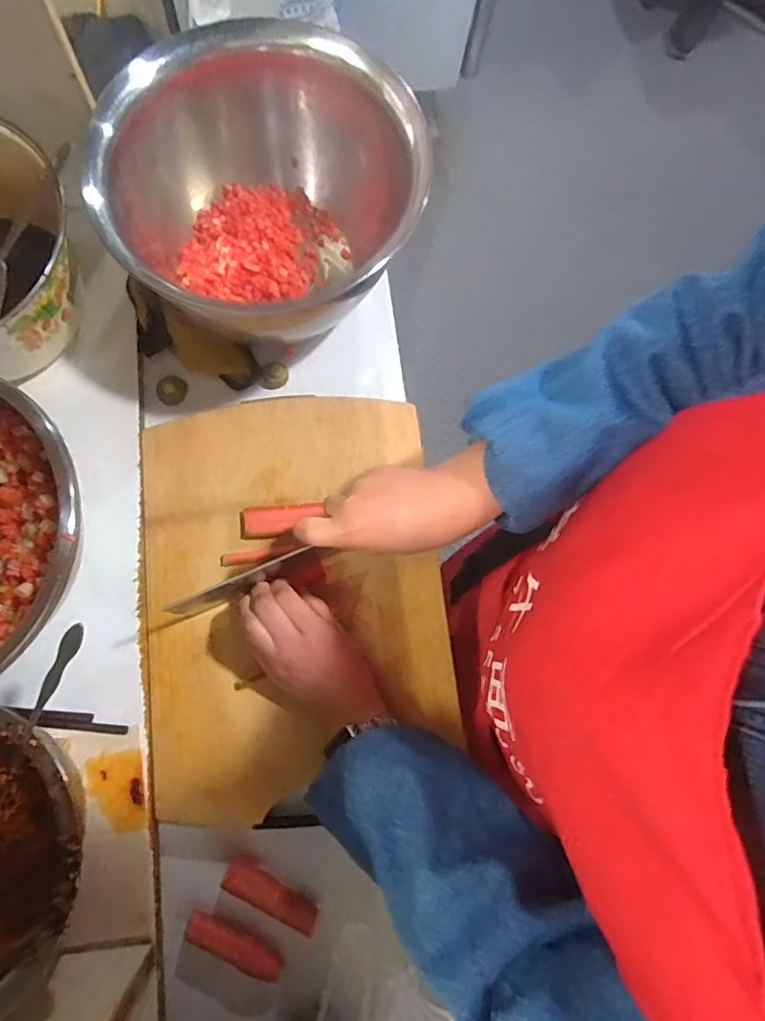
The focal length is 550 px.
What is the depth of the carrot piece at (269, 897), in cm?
46.1
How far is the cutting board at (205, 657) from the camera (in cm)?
51.6
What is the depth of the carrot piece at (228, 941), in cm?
45.6
